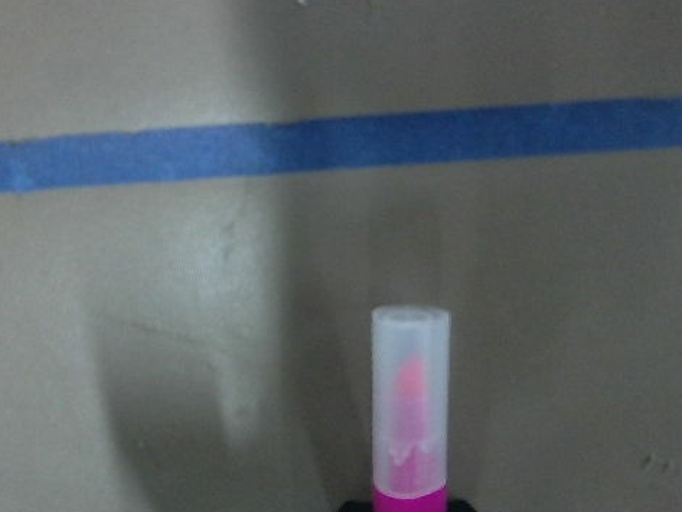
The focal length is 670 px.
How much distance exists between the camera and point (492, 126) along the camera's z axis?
13.5 centimetres

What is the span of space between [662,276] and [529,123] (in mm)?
44

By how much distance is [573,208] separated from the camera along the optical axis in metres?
0.138

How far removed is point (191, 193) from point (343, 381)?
0.051 m

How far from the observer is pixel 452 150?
5.35 inches

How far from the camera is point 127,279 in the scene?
0.139 metres

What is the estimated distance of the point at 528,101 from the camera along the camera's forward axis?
13.5 cm

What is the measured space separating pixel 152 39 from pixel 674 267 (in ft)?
0.380

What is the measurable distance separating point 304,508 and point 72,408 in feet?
0.181

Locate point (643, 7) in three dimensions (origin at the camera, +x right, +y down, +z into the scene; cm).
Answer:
(5.9, -4.8, 13.2)

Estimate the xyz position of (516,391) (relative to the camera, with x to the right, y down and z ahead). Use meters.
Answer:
(0.039, 0.030, 0.145)

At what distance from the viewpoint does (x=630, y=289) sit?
14.2cm

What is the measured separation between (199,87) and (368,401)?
0.241 feet

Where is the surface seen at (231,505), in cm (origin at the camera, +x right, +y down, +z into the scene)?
(-2.5, 5.6, 14.7)

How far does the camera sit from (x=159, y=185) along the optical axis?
13.6 cm

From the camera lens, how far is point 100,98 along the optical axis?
0.133 meters

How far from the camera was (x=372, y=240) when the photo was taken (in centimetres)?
13.9

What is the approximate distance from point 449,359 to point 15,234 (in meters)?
0.093
